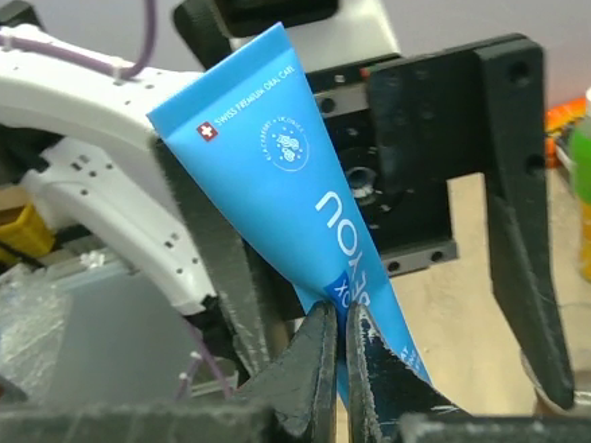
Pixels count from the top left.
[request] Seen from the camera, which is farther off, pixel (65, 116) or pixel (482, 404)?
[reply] pixel (482, 404)
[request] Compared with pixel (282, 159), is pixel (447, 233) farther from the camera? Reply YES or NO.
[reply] YES
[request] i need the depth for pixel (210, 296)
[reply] 52.1 cm
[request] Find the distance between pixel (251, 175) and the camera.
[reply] 11.9 cm
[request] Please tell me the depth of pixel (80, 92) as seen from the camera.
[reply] 35.8 cm
